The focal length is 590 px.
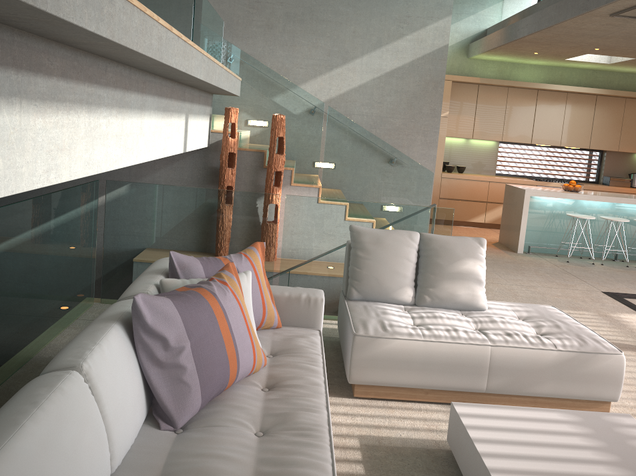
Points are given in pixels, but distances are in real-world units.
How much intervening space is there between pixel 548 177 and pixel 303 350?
917 cm

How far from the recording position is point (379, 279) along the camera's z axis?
394 cm

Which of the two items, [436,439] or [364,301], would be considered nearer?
[436,439]

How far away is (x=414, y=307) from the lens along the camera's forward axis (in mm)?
3983

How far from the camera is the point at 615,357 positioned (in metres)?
3.42

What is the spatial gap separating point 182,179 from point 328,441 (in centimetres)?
480

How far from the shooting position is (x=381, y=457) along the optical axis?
289 cm

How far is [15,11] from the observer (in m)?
1.58

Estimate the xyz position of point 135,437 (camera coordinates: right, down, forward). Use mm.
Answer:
(-631, 687, 2097)

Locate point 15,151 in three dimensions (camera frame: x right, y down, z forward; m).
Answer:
(-1.06, -0.31, 2.06)

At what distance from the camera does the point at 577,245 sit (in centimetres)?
846

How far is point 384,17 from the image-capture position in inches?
300

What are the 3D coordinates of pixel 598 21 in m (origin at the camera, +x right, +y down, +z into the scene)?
(3.12, -2.40, 6.36)

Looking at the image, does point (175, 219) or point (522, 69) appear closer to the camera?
point (175, 219)

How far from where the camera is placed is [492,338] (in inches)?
136

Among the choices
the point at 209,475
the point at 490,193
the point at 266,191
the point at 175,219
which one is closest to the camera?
the point at 209,475

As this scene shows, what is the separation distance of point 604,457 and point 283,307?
5.57ft

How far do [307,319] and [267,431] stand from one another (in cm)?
114

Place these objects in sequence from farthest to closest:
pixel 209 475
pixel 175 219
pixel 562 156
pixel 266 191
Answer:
pixel 562 156, pixel 266 191, pixel 175 219, pixel 209 475

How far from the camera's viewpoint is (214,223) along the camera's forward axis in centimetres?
460

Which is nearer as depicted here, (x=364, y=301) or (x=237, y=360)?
(x=237, y=360)

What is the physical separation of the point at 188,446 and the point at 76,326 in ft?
7.95

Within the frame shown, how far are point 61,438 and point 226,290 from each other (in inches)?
42.2
